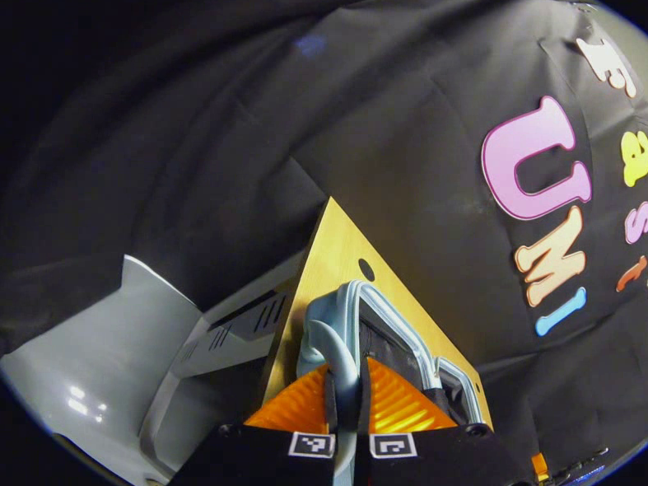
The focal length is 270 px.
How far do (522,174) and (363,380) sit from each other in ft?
2.034

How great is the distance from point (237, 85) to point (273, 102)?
0.088m

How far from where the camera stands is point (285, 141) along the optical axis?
50.1 centimetres

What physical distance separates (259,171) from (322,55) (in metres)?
0.306

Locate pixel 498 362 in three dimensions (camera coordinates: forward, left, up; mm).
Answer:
(898, -789, -631)

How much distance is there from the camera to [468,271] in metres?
0.644

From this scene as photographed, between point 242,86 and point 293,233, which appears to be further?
point 293,233

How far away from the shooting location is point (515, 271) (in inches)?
24.40

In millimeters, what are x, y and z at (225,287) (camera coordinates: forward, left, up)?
(765, 308, -151)

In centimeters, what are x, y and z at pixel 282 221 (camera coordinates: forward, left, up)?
(61.5, 10.0, 5.6)

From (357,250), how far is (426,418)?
18.81 inches

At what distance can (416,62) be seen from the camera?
0.371 m

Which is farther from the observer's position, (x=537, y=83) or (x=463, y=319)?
(x=463, y=319)

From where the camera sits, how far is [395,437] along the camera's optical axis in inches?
2.32

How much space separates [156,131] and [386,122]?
50.9 centimetres

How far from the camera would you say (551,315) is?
27.55 inches

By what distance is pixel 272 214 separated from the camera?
0.605m

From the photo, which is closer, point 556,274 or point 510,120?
point 510,120

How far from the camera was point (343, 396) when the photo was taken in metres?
0.105

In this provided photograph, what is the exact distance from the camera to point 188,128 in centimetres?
46.2

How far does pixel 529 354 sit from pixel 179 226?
1500 mm
